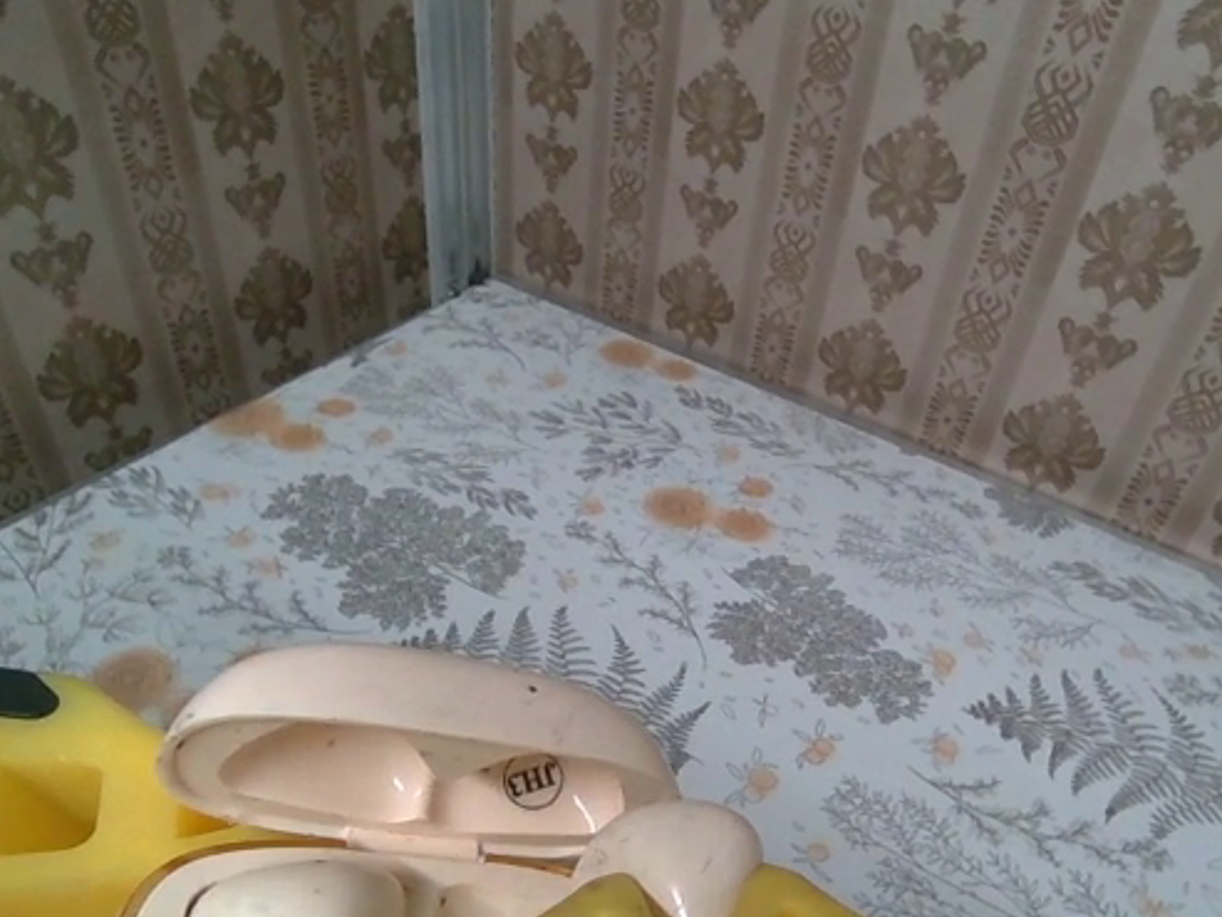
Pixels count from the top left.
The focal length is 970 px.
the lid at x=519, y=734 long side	5.0 cm
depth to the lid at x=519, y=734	9.7 cm
